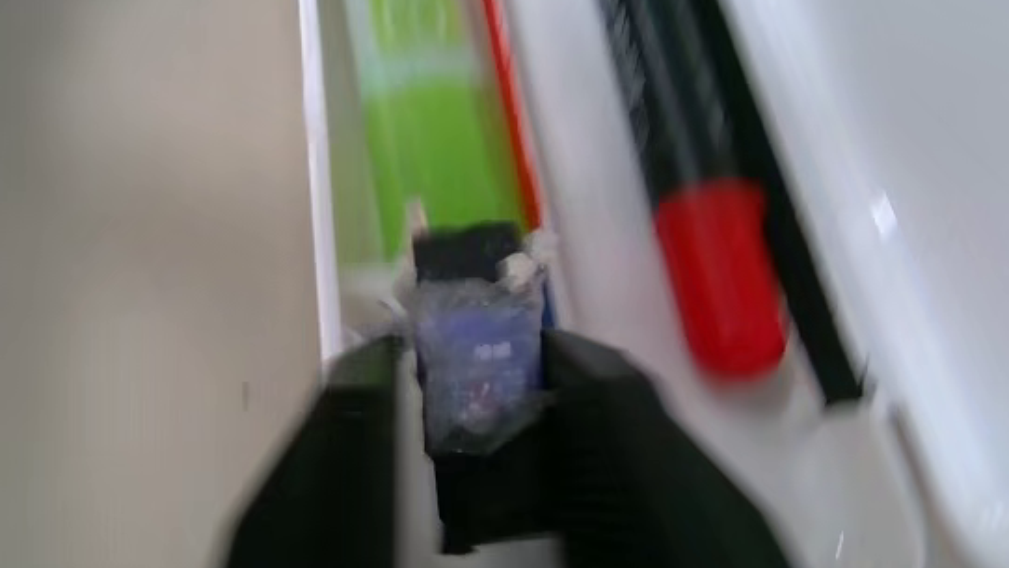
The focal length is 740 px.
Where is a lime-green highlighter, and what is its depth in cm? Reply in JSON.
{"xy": [430, 116], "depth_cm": 12.5}
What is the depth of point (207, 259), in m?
0.136
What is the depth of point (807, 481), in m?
0.116
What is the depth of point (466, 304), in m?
0.094
